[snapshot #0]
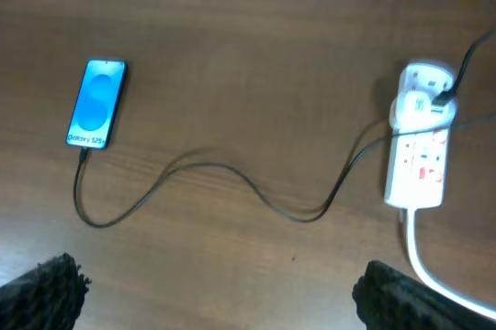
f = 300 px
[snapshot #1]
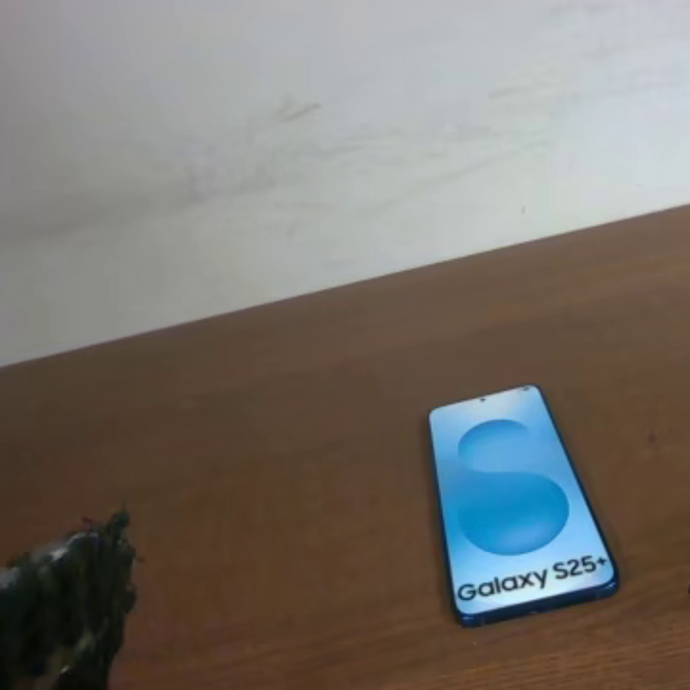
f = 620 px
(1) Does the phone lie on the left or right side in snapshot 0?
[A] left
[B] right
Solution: A
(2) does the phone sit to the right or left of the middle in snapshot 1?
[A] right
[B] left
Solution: A
